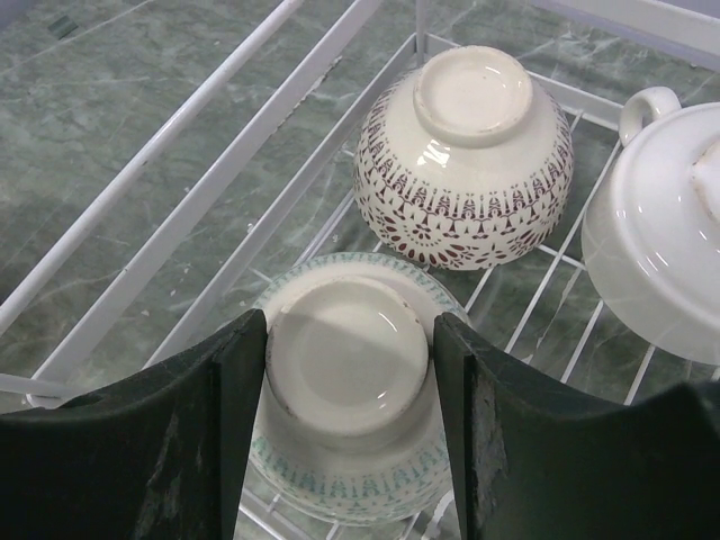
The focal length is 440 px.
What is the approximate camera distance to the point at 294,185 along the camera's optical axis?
232mm

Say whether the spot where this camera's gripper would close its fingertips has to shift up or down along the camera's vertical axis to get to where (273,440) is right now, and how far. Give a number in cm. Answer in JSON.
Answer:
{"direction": "down", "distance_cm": 4.1}

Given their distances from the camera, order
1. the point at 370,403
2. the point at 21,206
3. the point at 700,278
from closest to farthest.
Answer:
the point at 370,403, the point at 700,278, the point at 21,206

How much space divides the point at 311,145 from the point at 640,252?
216 mm

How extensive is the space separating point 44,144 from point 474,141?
32.8cm

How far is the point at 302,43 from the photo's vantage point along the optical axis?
34.6 cm

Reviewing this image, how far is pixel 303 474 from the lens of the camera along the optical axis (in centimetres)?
14.5

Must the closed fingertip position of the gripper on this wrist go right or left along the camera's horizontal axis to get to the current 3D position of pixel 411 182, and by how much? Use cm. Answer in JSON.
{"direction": "right", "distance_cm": 2.2}

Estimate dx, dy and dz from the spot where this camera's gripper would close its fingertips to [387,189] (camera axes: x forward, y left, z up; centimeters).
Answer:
(5.2, -1.2, 5.2)

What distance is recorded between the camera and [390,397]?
136 millimetres

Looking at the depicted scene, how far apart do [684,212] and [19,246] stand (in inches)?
15.04

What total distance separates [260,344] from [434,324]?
0.181 ft

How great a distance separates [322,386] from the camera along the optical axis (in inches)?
5.51

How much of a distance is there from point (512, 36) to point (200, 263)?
0.915 feet

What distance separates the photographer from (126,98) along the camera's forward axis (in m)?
0.341

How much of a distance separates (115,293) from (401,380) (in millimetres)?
108

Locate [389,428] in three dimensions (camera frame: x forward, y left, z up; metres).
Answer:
(0.140, -0.007, -0.051)

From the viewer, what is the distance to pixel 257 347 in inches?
5.12

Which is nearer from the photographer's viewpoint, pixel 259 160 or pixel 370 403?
pixel 370 403

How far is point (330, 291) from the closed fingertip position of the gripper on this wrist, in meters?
0.013

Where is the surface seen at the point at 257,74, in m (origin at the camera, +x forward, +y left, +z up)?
(0.338, 0.086, 0.147)

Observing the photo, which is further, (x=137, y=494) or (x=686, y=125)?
(x=686, y=125)

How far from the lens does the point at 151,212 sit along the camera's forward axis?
0.984ft

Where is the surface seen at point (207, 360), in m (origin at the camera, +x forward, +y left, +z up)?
(0.098, 0.036, -0.021)

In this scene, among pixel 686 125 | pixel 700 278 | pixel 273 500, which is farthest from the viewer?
pixel 273 500

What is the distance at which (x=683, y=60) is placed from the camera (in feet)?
1.010

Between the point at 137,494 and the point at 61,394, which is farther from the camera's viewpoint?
the point at 61,394
